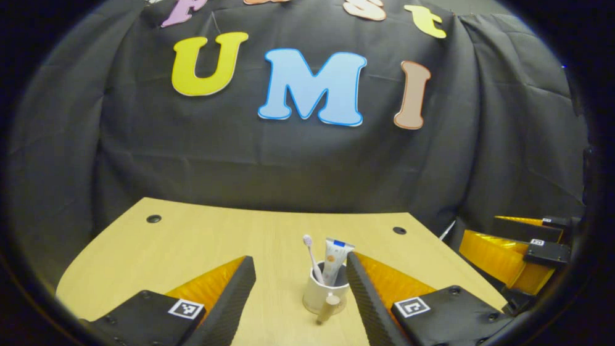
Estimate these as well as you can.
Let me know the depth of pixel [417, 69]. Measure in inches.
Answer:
18.4 inches
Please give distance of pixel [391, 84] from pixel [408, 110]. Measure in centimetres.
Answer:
10.7 centimetres
